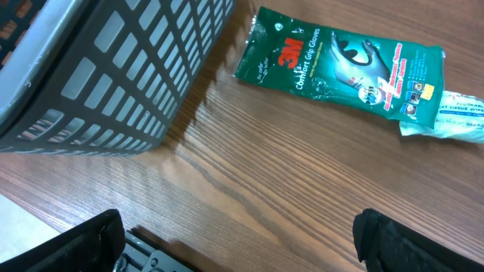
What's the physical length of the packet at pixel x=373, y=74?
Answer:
Around 0.299 meters
